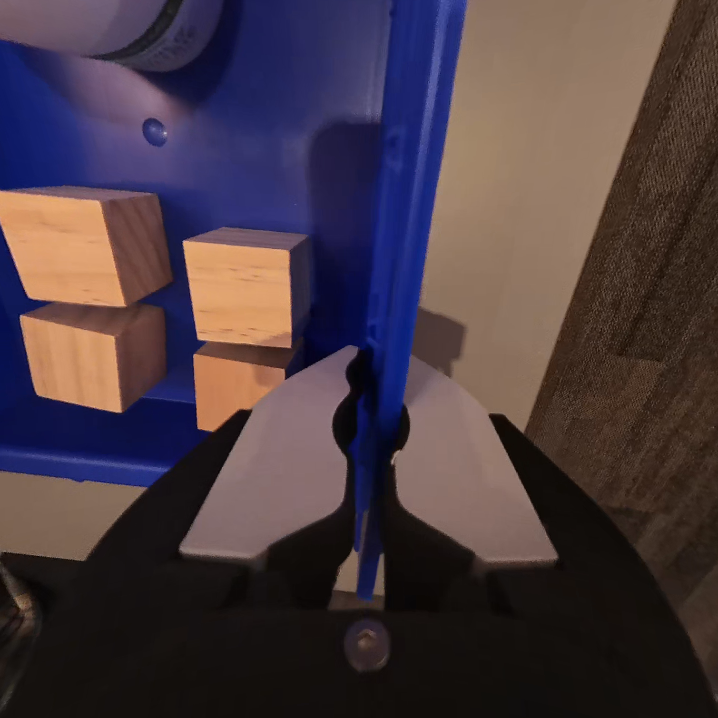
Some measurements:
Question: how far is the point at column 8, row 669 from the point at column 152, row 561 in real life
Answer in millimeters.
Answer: It's about 505 millimeters.

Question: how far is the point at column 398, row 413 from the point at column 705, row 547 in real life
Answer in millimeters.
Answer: It's about 1694 millimeters.

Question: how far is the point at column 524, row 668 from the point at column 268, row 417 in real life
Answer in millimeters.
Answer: It's about 68 millimeters.

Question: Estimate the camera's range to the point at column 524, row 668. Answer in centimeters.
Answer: 4.4 centimeters or so.

